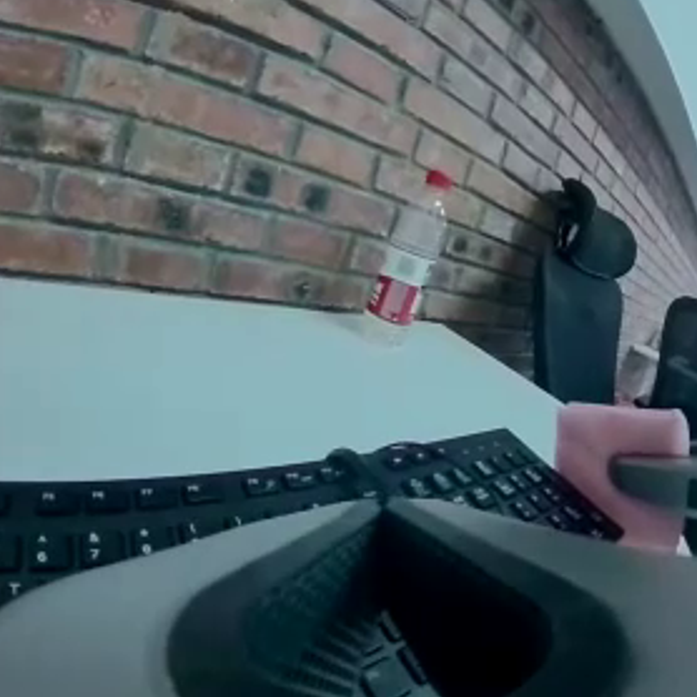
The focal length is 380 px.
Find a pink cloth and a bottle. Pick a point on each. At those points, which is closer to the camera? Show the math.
Pink cloth: at (592, 434), depth ≈ 24.9 cm
Bottle: at (419, 229), depth ≈ 44.0 cm
Comparison: 24.9 < 44.0
Closer to the camera: pink cloth
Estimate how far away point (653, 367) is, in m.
1.53
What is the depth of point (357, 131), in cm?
45.6
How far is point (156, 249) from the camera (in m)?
0.38
